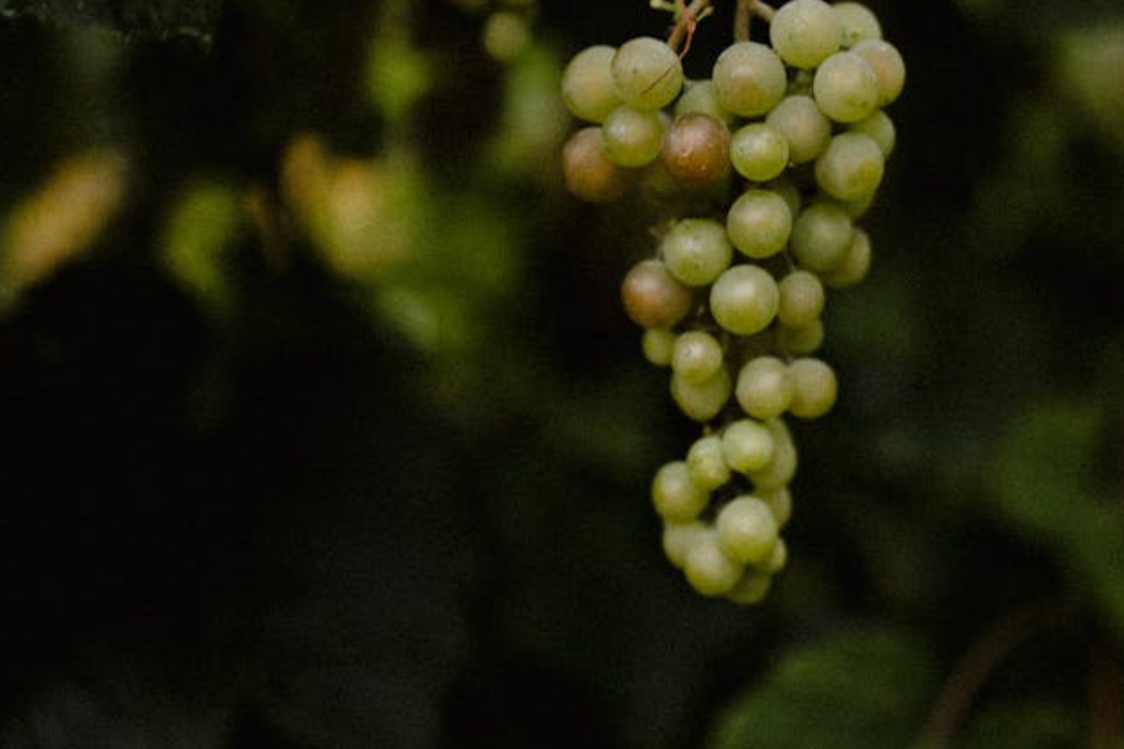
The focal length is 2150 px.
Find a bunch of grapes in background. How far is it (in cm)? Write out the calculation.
Pixel: (741, 252)
Edges: (723, 594), (784, 4)
Apparent size = √((784 − 723)² + (594 − 4)²) = 593 px
Physical size ≈ 13.1 cm
Depth = focal length × physical size ÷ apparent size = 2150 × 13.1 ÷ 593 = 47.5 cm
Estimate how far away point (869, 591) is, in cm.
96.9
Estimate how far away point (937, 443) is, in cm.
81.4
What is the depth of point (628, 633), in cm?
82.2
